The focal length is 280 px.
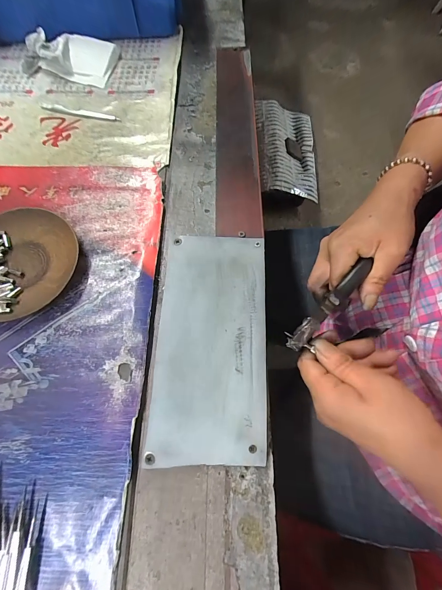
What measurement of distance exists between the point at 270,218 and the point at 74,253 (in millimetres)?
906

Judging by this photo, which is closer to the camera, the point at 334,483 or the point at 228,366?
the point at 228,366

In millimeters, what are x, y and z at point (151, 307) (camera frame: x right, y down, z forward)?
(-64, 12, 260)

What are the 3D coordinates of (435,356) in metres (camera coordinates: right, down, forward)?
(0.172, 0.049, 0.227)

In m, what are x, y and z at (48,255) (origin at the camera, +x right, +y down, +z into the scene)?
(-0.170, -0.039, 0.279)

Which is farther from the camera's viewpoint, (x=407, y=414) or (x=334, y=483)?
(x=334, y=483)

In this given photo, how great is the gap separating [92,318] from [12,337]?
71 mm

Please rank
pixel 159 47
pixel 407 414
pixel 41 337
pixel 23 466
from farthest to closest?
pixel 159 47 → pixel 41 337 → pixel 23 466 → pixel 407 414

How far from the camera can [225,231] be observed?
19.68 inches

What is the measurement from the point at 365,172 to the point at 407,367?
1.112 metres

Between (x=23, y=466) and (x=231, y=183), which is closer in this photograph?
(x=23, y=466)

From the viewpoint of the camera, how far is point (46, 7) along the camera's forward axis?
36.9 centimetres

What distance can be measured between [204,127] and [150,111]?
0.238ft

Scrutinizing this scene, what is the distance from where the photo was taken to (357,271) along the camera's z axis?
0.891 ft

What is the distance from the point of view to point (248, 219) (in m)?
0.498

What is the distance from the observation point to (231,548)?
19.9 cm

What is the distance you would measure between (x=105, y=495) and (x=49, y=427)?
7.0 cm

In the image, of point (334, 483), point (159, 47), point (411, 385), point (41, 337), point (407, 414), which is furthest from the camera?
point (159, 47)

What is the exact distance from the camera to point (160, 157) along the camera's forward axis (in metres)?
0.331

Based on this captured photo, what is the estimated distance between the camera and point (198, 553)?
19.9 centimetres

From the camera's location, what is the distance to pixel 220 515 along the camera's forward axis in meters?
0.207

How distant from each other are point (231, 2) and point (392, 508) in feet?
2.337

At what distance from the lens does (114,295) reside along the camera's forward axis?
0.882ft
